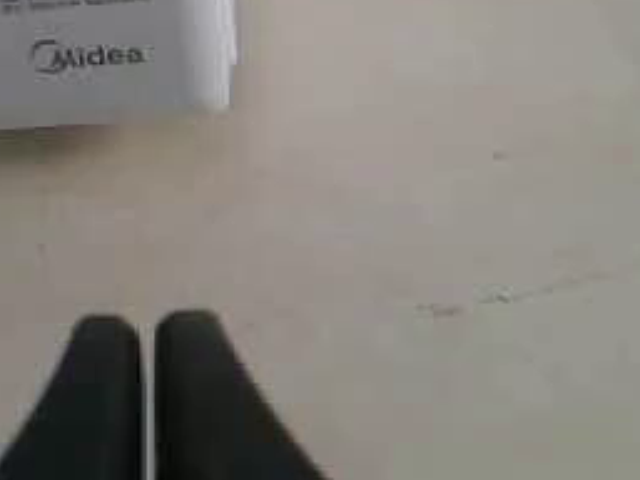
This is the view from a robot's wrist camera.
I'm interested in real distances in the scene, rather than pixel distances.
Measured point to point, the point at (100, 28) and the point at (242, 391) are 28.6cm apart.
Measured point to point, the point at (531, 135) and the point at (207, 384) are 33.1cm apart.
Measured point to point, the point at (43, 8) and the point at (13, 58) are 2.3cm apart.
Between the point at (242, 391) and the point at (43, 8), the more distant from the lens is the point at (43, 8).
Of the point at (100, 28) and the point at (207, 384), the one farther from the camera is the point at (100, 28).
